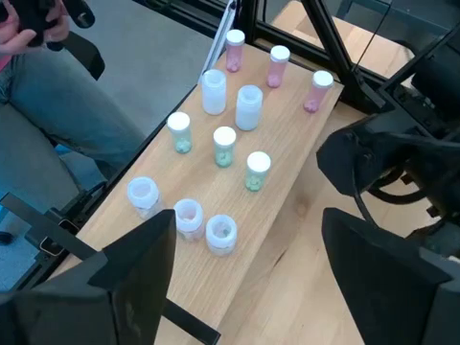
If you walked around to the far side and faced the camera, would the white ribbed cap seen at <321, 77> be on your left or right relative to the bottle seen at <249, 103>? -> left
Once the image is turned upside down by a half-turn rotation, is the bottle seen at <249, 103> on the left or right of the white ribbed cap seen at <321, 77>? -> right
